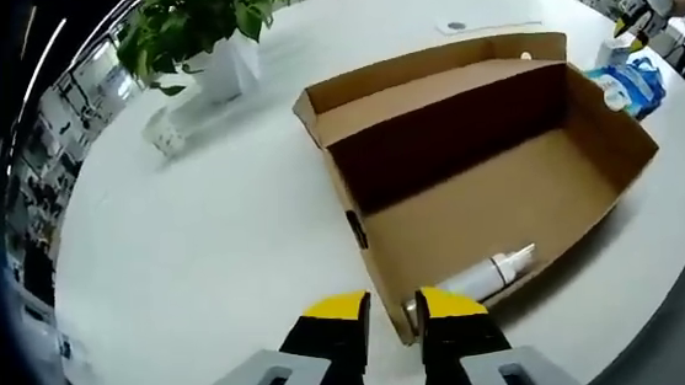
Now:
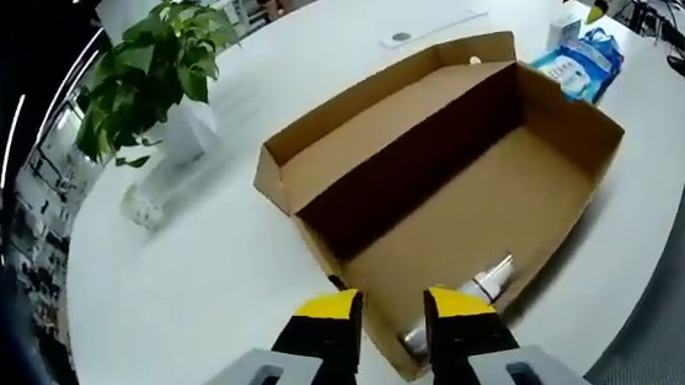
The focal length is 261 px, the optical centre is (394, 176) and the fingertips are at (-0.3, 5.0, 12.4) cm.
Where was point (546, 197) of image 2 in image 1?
[571, 200]
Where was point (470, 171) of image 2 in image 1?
[502, 159]
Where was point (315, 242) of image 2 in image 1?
[341, 183]
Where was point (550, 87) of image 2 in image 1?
[594, 91]
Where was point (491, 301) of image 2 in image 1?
[504, 287]
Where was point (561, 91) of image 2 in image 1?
[603, 100]
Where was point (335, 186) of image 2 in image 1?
[372, 130]
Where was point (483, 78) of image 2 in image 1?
[533, 68]
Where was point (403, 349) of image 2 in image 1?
[405, 316]
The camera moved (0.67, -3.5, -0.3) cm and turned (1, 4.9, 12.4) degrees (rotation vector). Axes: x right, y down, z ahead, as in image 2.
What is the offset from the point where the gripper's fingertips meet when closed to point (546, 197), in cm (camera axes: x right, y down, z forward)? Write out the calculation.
Same point in image 1: (571, 200)
Lens distortion: too large to triangulate
Estimated depth ≈ 25.9 cm
Right of the camera ≈ 17.2 cm
Down from the camera ≈ 2.3 cm
From the fingertips = (right, down, depth) − fingertips = (17.2, 2.3, 25.9) − (-0.3, 5.0, 12.4) = (17.5, -2.7, 13.5) cm
Would the fingertips close on that exact spot? no
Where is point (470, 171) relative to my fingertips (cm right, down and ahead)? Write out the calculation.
Same point in image 1: (502, 159)
Lens distortion: too large to triangulate
Estimated depth ≈ 29.3 cm
Right of the camera ≈ 8.7 cm
Down from the camera ≈ -0.6 cm
From the fingertips = (right, down, depth) − fingertips = (8.7, -0.6, 29.3) − (-0.3, 5.0, 12.4) = (9.0, -5.6, 16.9) cm
Would the fingertips close on that exact spot? no
